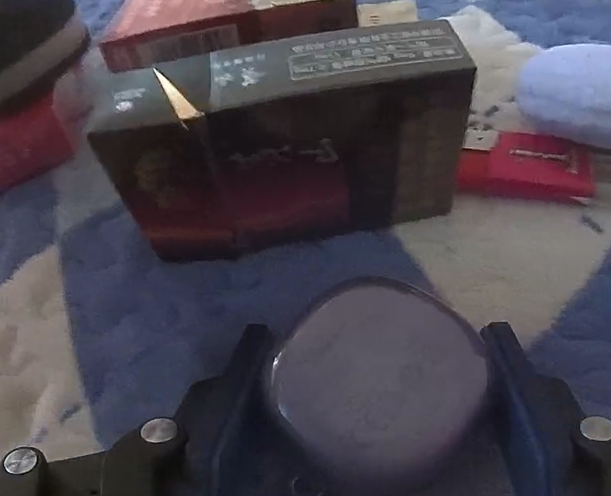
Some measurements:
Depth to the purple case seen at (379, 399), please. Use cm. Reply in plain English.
The purple case seen at (379, 399) appears at a camera distance of 8.8 centimetres.
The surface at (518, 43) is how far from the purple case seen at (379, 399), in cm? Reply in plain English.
Going straight from the purple case seen at (379, 399) to the surface at (518, 43) covers 16.5 centimetres.
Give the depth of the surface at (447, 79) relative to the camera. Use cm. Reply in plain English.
Relative to the camera, the surface at (447, 79) sits at a depth of 10.2 centimetres.
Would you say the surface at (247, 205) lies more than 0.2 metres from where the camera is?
no
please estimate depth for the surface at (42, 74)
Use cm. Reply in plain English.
Relative to the camera, the surface at (42, 74) sits at a depth of 15.8 centimetres.
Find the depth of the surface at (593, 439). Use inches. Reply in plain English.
The camera is separated from the surface at (593, 439) by 2.7 inches.
